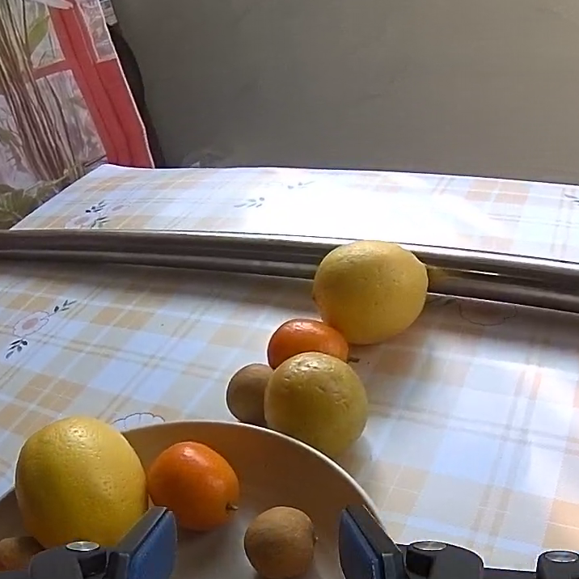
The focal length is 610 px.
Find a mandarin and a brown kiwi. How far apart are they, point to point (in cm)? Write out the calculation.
Mandarin: pixel (192, 485), depth ≈ 23.9 cm
Brown kiwi: pixel (281, 542), depth ≈ 21.9 cm
Gap across the image ≈ 3.9 cm
Depth gap = 23.9 − 21.9 = 2.0 cm
Total distance = √(gap across the image² + depth gap²) = √(3.9² + 2.0²) = 4.4 cm
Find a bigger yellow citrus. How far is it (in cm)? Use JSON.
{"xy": [369, 291], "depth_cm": 29.8}
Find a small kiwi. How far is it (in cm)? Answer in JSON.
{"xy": [249, 394], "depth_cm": 29.1}
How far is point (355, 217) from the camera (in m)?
0.45
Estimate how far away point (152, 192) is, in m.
0.59
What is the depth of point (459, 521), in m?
0.23
